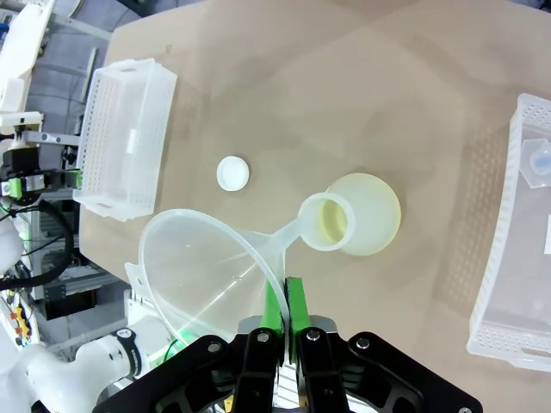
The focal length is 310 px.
Given the spot at (470, 233) and the spot at (296, 25), return the one farther from the camera. -> spot at (296, 25)
Given the spot at (500, 18) and the spot at (89, 354), return the one farther from the camera. -> spot at (89, 354)
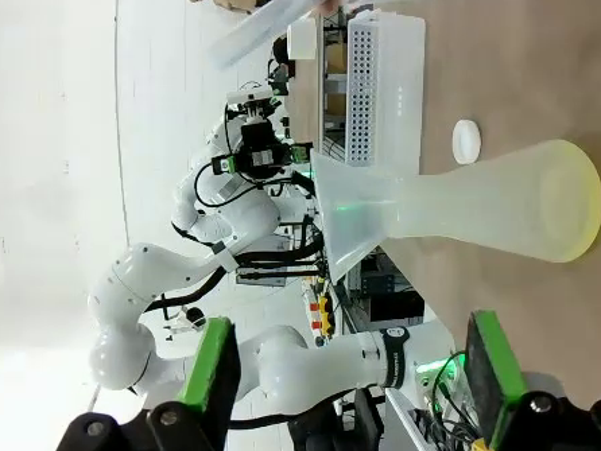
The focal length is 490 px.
Given the spot at (10, 252) and the spot at (404, 35), return the one farther from the camera. -> spot at (10, 252)
Given the spot at (376, 86) and the spot at (194, 139), return the one farther from the camera. -> spot at (194, 139)
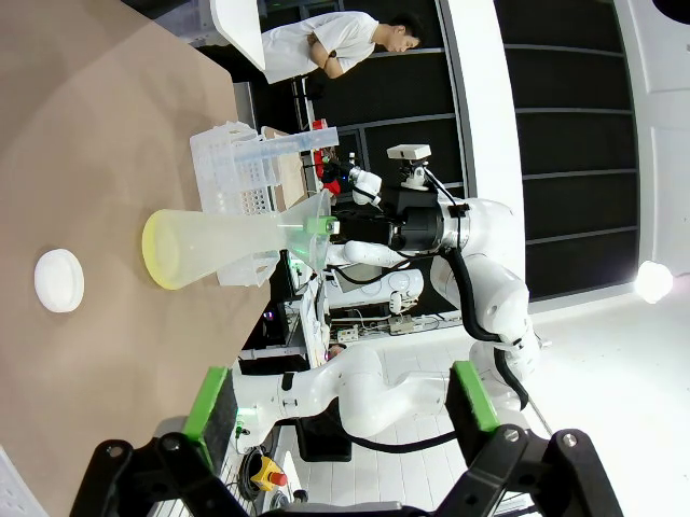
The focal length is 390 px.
Given the spot at (680, 240) and the spot at (628, 245), return the one farther from the camera. -> spot at (628, 245)
Given the spot at (604, 115) and the spot at (625, 407), return the one farther from the camera. -> spot at (604, 115)
